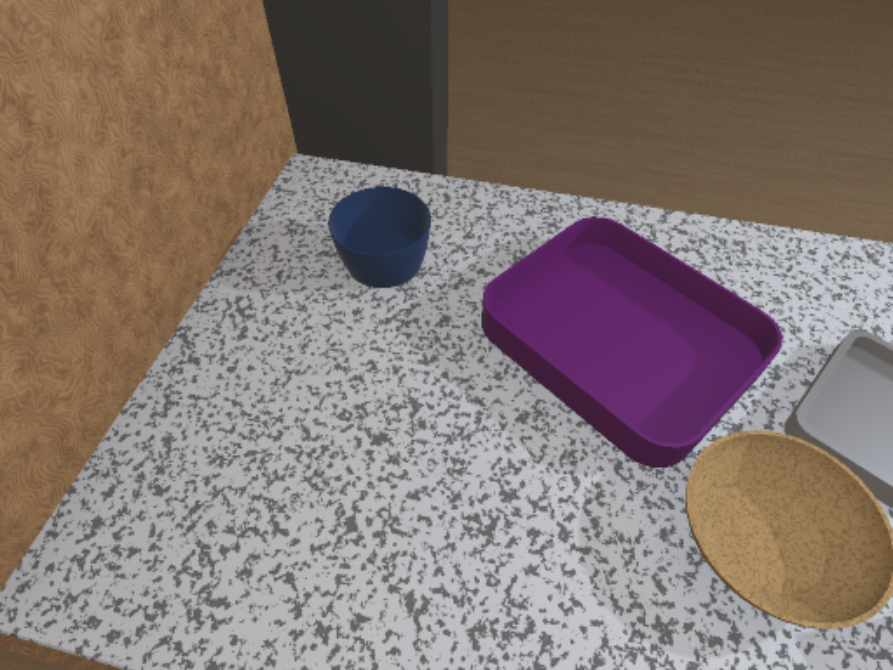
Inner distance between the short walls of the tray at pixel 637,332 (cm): 26.8
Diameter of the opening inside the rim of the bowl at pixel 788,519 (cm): 16.3
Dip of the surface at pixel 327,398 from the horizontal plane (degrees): 0
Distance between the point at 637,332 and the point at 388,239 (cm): 33.9
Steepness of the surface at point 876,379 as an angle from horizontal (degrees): 0
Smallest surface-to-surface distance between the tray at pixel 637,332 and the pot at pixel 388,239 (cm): 9.3
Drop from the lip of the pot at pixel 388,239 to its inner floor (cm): 6.5
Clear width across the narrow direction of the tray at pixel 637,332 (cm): 22.1
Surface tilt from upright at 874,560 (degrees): 31
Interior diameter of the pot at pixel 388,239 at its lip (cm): 12.0
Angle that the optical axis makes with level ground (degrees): 52
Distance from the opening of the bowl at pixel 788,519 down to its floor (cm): 4.2
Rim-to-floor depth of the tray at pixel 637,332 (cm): 4.1
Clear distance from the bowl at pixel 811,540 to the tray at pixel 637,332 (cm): 1.0
